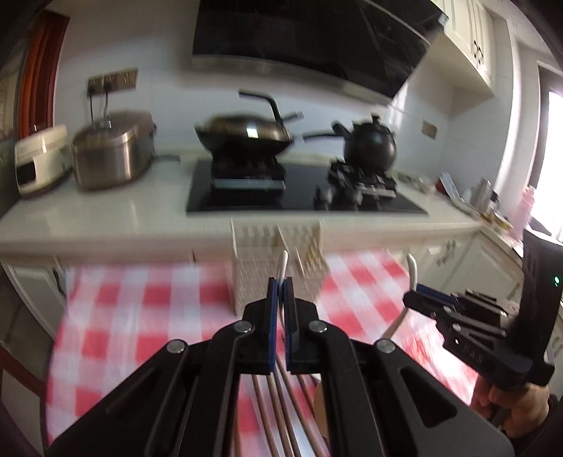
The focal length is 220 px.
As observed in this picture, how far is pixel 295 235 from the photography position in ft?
1.222

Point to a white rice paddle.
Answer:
(283, 261)

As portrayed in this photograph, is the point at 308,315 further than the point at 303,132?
No

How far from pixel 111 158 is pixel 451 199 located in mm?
1562

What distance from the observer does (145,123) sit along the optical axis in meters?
0.513

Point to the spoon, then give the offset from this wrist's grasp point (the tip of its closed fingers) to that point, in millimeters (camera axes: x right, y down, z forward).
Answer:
[412, 268], offset (129, 2, 52)

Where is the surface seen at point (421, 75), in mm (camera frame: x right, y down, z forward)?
(862, -957, 860)

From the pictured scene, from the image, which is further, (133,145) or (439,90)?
(439,90)

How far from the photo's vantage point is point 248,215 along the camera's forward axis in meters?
0.460

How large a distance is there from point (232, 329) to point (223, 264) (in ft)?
1.296

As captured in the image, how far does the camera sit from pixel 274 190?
600 mm

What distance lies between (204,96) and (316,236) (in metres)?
0.755

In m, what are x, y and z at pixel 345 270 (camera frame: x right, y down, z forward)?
(0.155, 0.093, 0.501)

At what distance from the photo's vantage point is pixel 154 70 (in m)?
0.580

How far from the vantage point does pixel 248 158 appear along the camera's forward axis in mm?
558

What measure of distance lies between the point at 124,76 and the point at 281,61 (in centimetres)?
64.4

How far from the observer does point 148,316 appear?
1.005ft

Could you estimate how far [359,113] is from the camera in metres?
0.934

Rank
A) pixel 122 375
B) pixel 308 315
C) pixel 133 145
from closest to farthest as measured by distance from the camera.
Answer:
pixel 308 315, pixel 122 375, pixel 133 145
